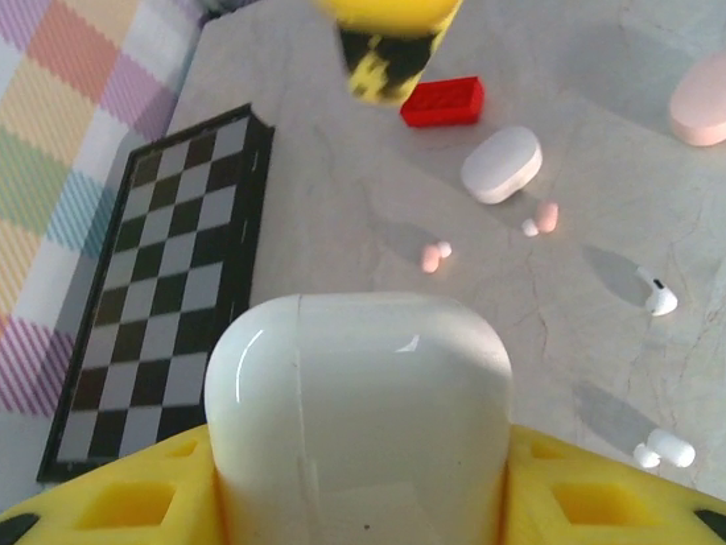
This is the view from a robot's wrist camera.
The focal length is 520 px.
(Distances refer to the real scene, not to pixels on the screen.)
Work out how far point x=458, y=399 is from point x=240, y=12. I get 74.6cm.
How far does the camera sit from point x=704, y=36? That's 35.4cm.
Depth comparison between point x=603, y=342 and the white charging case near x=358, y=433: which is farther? My answer is point x=603, y=342.
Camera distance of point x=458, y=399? About 6.5cm.
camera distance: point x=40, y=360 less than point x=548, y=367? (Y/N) N.
